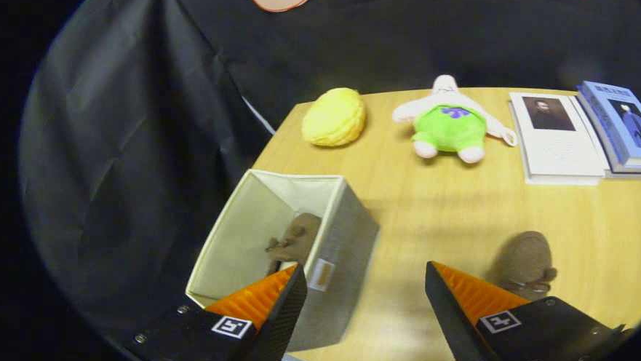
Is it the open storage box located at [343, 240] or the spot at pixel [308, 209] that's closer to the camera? open storage box located at [343, 240]
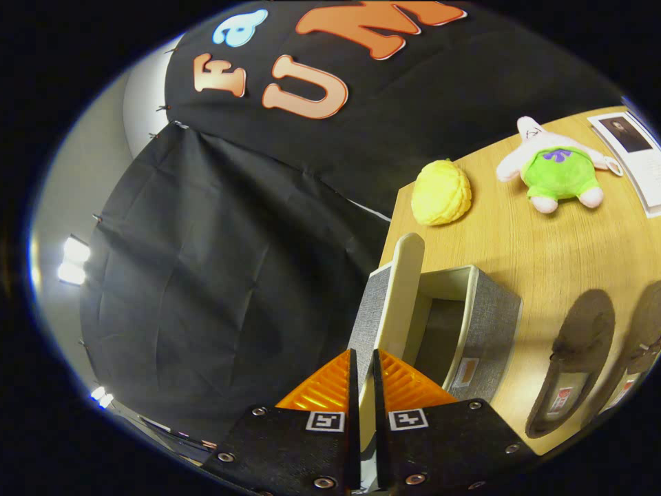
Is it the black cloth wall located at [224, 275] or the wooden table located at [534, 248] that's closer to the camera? wooden table
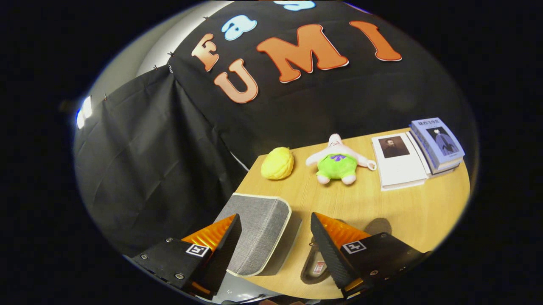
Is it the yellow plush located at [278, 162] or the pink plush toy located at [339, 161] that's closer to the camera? pink plush toy
